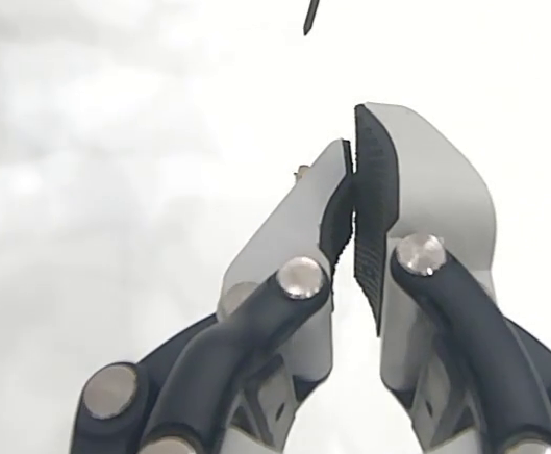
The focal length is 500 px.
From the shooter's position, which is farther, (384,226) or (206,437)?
(384,226)

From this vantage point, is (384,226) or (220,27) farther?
(220,27)

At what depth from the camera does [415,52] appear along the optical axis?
0.347 meters

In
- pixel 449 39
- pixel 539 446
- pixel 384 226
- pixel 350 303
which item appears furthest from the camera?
pixel 449 39

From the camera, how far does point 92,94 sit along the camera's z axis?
0.312 m

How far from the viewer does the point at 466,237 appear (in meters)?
0.090

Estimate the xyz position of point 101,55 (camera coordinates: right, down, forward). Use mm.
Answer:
(-109, -103, 315)

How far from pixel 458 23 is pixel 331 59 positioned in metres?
0.111

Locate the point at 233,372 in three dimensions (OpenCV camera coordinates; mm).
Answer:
(-6, 19, 76)

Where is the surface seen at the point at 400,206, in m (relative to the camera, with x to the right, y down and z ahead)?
(0.021, -0.003, 0.092)

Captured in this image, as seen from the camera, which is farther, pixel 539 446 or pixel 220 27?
pixel 220 27

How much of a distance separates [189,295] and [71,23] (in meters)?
0.178

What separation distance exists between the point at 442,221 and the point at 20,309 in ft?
0.854

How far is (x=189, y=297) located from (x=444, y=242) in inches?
9.13

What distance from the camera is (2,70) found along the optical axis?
1.004 ft

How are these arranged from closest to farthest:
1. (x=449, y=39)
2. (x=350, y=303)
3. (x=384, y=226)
(x=384, y=226) < (x=350, y=303) < (x=449, y=39)

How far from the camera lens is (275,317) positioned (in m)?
0.082

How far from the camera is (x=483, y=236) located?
0.090m

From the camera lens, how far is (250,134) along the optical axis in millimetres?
322

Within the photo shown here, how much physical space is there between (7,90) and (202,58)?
0.108m

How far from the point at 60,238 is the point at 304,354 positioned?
0.245m

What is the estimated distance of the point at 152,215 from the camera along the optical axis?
12.17 inches

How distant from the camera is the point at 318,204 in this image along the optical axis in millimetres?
103
